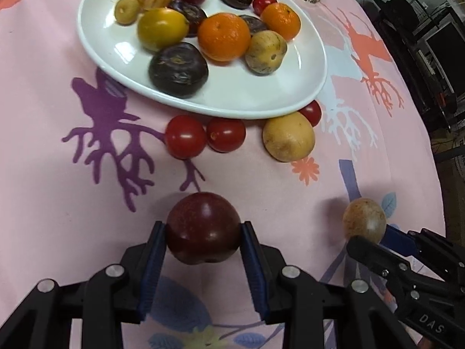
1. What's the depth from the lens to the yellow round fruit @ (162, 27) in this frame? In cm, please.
About 16.0 cm.
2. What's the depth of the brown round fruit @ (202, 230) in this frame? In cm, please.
About 10.8 cm.
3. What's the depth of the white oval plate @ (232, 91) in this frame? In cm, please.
About 19.4 cm.
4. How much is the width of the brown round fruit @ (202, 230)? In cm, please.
About 3.7 cm.
